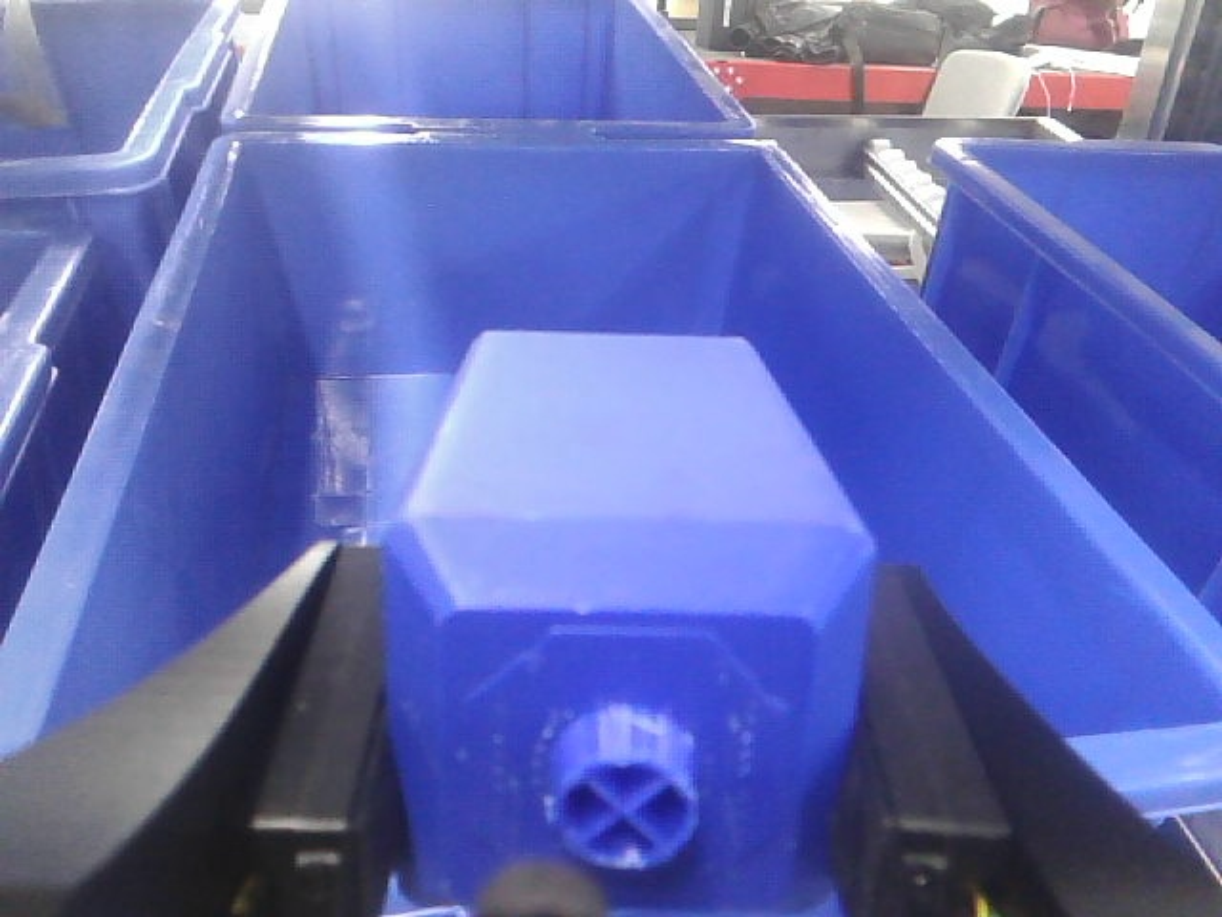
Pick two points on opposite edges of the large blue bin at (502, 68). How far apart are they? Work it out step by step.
Real size ≈ 34.2 cm
Edges: (241, 68), (707, 68)
Apparent size = 707 − 241 = 466 px
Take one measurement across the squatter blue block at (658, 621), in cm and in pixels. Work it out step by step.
Real size ≈ 4.0 cm
Edges: (387, 612), (863, 628)
Apparent size = √((863 − 387)² + (628 − 612)²) = 476 px
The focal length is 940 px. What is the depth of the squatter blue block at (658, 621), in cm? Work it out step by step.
Distance = focal length × real size / apparent size = 940 × 4.0 / 476 = 7.9 cm
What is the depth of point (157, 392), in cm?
35.1
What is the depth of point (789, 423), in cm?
10.4
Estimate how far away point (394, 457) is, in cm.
58.2
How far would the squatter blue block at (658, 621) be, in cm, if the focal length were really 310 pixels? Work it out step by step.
Distance = focal length × real size / apparent size = 310 × 4.0 / 476 = 2.6 cm
